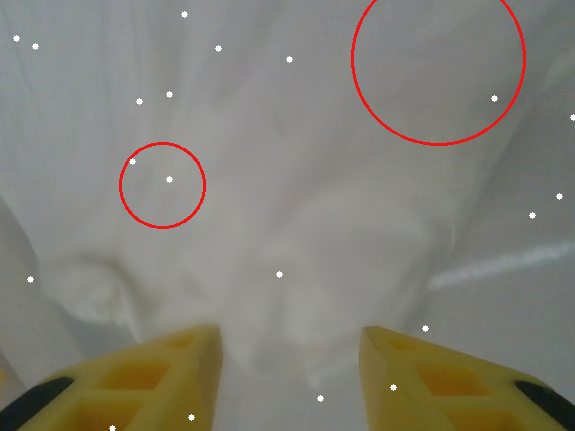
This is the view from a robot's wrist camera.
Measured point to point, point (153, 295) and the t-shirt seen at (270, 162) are nineteen centimetres apart.
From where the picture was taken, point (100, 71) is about twenty-four centimetres away.
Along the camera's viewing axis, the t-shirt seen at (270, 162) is twenty-one centimetres out.
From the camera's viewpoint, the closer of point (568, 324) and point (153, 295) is point (568, 324).
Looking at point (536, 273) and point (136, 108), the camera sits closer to point (536, 273).
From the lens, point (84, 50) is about twenty-four centimetres away.
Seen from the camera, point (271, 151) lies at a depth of twenty centimetres.
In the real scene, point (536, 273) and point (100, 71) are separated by twenty-nine centimetres, point to point.
